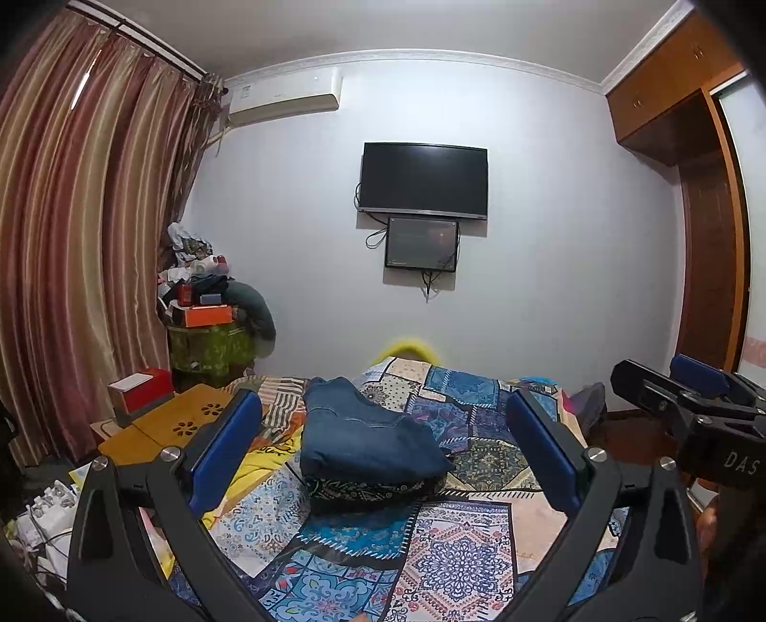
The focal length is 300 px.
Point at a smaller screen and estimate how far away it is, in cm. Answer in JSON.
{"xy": [422, 244], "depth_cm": 157.5}
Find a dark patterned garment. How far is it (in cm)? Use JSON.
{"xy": [368, 493], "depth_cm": 45.3}
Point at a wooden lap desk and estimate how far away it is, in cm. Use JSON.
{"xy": [176, 421], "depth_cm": 67.0}
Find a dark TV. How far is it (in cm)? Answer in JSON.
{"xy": [422, 180], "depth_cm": 154.6}
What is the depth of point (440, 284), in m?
1.667
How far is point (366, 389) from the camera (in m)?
0.865
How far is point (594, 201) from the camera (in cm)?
148.0
